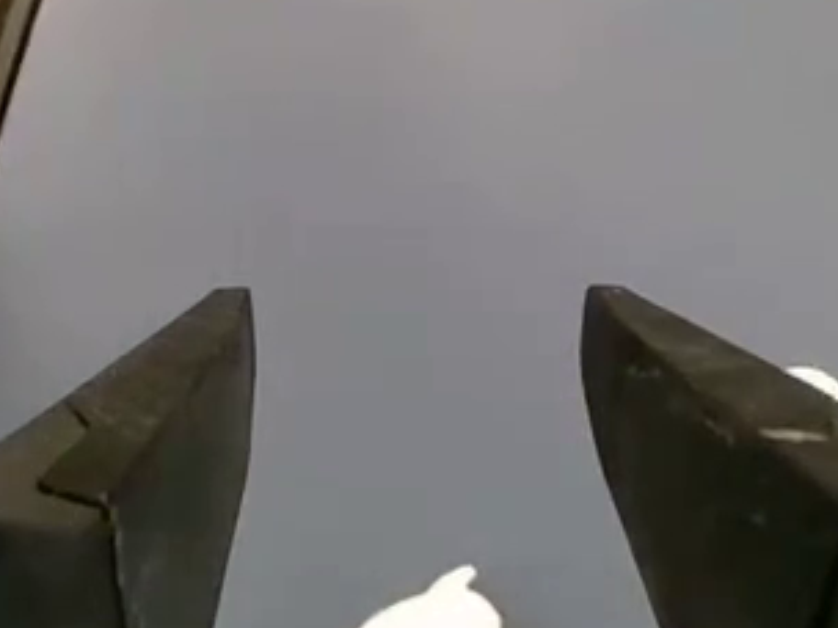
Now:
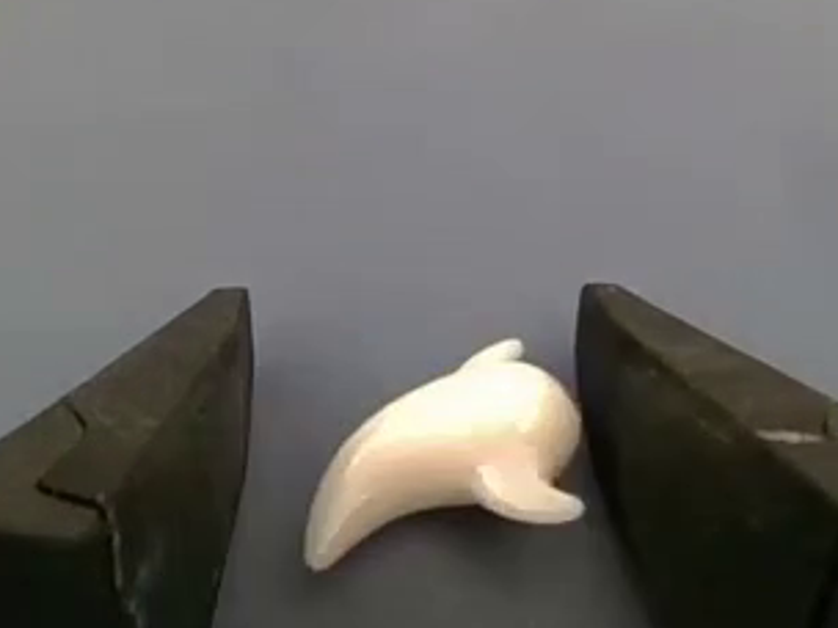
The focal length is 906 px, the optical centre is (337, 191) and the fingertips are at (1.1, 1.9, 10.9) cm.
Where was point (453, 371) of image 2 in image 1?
[424, 590]
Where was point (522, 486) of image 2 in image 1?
out of view
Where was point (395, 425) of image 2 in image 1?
out of view
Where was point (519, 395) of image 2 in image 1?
[468, 619]
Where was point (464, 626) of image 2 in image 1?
out of view
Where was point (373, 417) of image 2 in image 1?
[365, 624]
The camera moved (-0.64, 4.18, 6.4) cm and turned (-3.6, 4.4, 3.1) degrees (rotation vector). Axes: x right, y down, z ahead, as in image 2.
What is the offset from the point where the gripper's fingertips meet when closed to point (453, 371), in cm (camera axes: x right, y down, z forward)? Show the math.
In image 1: (424, 590)
Lens distortion: small
Without the rotation = (424, 590) rotated by (3.6, -4.4, -3.1) degrees = (372, 519)
Shift in y = 519 − 371 = 148 px
Pixels from centre = 519 − 191 = 328 px
Depth = (focal length × move down − pixels from centre × move ahead) / shift = (906 × 4.18 − 328 × 6.4) / 148 = (3787.08 − 2099.2) / 148 = 1687.88 / 148 = 11.4 cm
Right of the camera = (x − centre x) × depth / focal length = (453 − 337) × 11.4 / 906 = 1.5 cm
Down from the camera = (y − centre y) × depth / focal length = (371 − 191) × 11.4 / 906 = 2.3 cm
Offset = (right, down, depth) − fingertips = (1.5, 2.3, 11.4) − (1.1, 1.9, 10.9) = (0.4, 0.4, 0.5) cm
Between the fingers? yes
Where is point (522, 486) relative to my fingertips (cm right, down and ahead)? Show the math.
In image 1: out of view, so can't triangulate
Depth ≈ 9.1 cm
Right of the camera = (x − centre x) × depth / focal length = (522 − 337) × 9.1 / 906 = 1.9 cm
Down from the camera = (y − centre y) × depth / focal length = (486 − 191) × 9.1 / 906 = 3.0 cm
Offset = (right, down, depth) − fingertips = (1.9, 3.0, 9.1) − (1.1, 1.9, 10.9) = (0.8, 1.1, -1.8) cm
Between the fingers? yes
